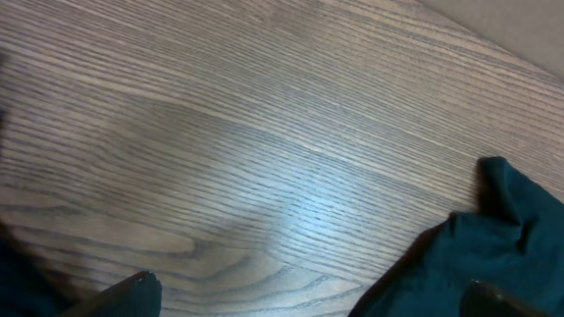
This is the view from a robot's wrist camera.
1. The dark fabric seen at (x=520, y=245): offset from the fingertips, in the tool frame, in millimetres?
189 mm right, 110 mm down and 161 mm forward
